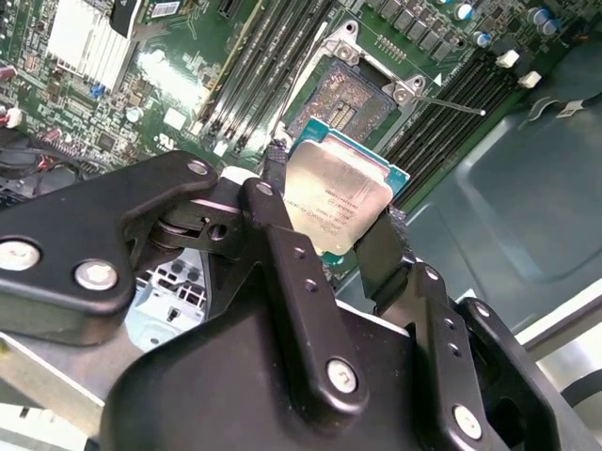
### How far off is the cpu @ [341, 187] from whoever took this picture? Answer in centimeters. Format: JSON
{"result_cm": 14.1}

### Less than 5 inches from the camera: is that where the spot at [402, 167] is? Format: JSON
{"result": false}

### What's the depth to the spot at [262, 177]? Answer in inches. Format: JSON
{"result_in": 4.9}

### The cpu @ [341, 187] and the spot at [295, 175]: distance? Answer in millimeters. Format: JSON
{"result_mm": 18}

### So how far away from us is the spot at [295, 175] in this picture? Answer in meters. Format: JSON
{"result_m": 0.139}

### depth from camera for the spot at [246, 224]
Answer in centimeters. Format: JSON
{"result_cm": 9.9}

